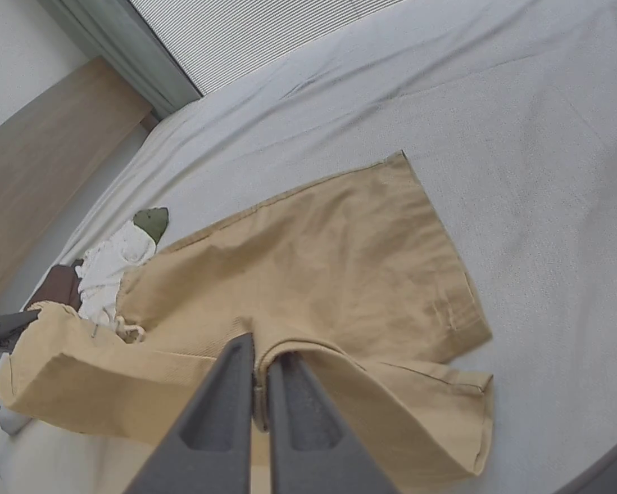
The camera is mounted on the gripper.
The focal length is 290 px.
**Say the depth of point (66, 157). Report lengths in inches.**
33.2 inches

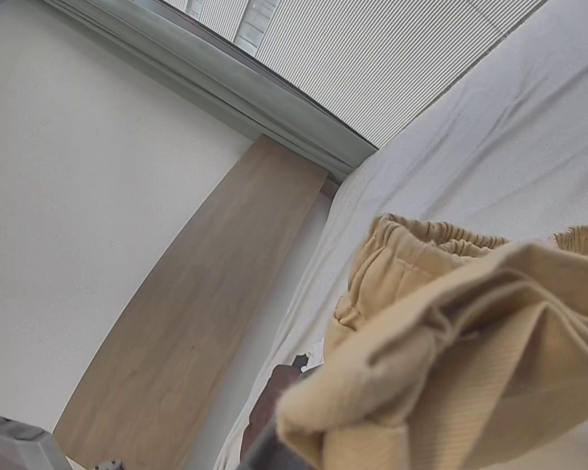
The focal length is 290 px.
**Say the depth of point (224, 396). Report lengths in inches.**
35.2 inches

